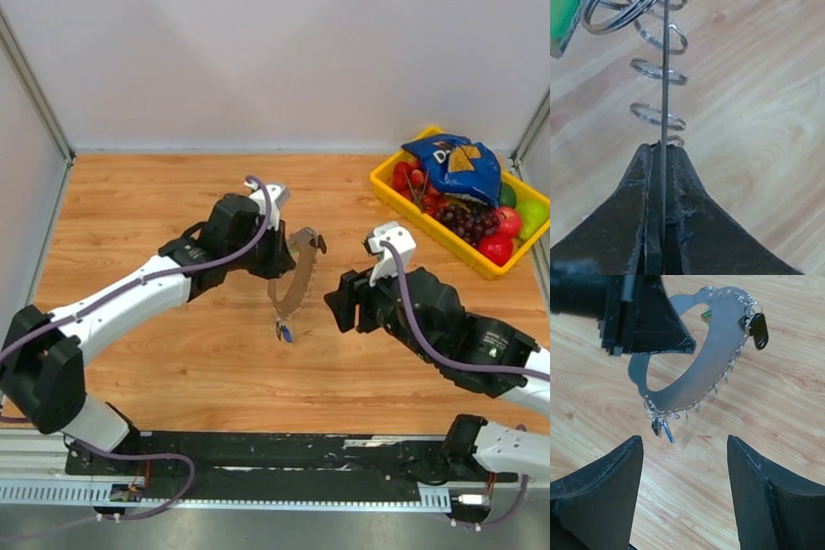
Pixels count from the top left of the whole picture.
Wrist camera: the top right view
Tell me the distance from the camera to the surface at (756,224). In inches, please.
roughly 14.2in
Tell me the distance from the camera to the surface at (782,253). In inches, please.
roughly 14.5in
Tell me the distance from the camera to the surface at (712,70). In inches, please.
roughly 13.4in
